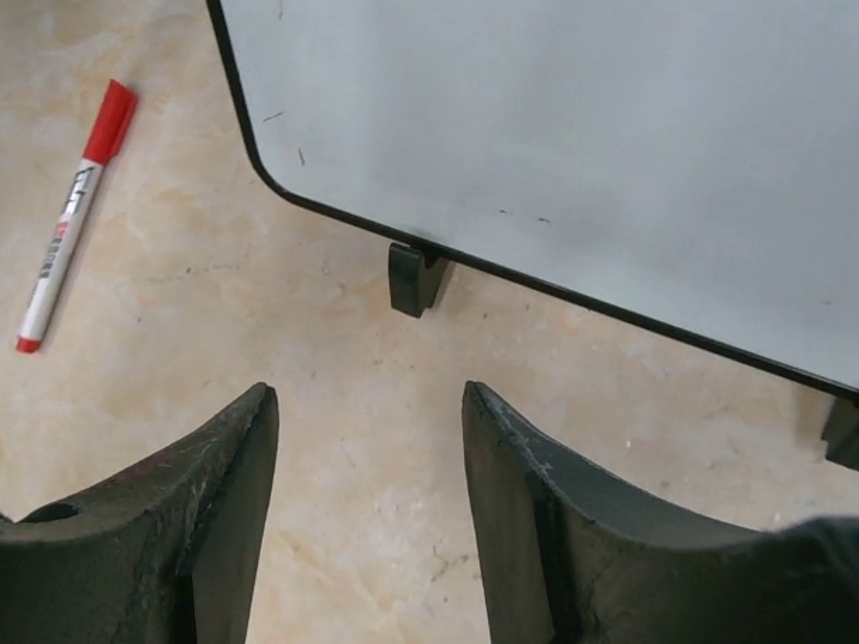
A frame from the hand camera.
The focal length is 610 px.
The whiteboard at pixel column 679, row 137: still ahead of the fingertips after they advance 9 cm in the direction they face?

nope

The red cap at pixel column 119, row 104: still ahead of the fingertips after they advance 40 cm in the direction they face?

nope

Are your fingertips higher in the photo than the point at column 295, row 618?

yep

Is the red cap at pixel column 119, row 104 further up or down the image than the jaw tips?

up

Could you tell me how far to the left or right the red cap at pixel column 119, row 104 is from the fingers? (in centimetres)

12.7 cm to the left

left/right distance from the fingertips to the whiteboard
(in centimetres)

7.7 cm to the right

